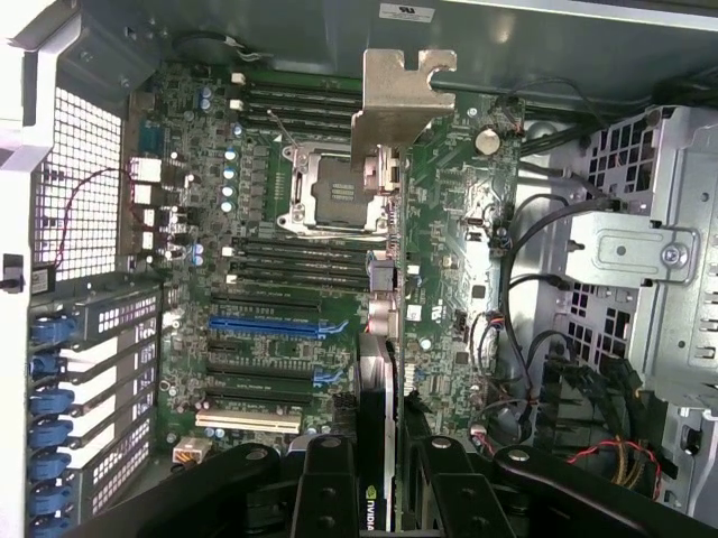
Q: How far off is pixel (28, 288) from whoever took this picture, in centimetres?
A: 21.5 cm
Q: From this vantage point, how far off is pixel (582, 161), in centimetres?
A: 37.7 cm
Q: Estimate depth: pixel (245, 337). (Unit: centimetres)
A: 37.0 cm
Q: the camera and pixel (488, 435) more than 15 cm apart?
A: yes
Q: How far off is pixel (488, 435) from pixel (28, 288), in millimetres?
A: 347 mm
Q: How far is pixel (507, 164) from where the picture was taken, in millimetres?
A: 362 mm
